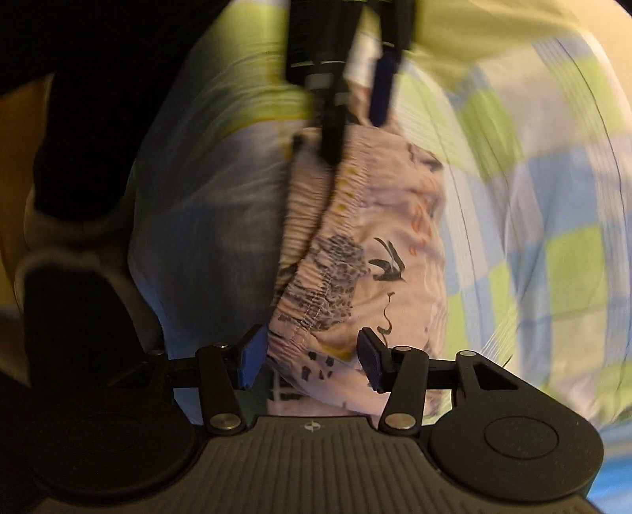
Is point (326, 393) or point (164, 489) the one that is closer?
point (164, 489)

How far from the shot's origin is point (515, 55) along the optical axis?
1.283 ft

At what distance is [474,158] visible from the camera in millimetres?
522

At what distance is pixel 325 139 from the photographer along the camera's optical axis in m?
0.15

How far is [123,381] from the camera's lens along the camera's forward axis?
71mm

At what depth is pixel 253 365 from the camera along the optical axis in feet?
0.34

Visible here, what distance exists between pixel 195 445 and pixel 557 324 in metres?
0.70

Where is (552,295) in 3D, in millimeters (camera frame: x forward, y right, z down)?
(477, 499, 52)

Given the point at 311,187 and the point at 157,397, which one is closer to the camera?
the point at 157,397

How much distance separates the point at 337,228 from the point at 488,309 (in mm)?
345

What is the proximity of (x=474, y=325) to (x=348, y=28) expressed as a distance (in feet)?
1.21

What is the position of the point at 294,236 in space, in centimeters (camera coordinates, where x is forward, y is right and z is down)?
(16.2, -1.2, -1.9)

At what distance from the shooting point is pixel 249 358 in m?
0.10

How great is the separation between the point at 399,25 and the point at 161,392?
0.733 ft

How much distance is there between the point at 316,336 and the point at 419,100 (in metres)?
0.40

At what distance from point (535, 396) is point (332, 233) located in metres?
0.13

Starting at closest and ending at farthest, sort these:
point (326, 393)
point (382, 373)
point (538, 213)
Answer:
point (382, 373)
point (326, 393)
point (538, 213)

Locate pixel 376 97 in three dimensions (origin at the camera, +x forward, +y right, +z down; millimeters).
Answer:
(192, 45, -129)

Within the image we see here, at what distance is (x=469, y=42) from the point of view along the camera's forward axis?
1.567 feet

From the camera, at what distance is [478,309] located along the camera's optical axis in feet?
1.21

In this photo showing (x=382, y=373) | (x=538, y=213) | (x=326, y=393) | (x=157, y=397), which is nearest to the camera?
(x=157, y=397)

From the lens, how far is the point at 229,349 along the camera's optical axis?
0.10 m
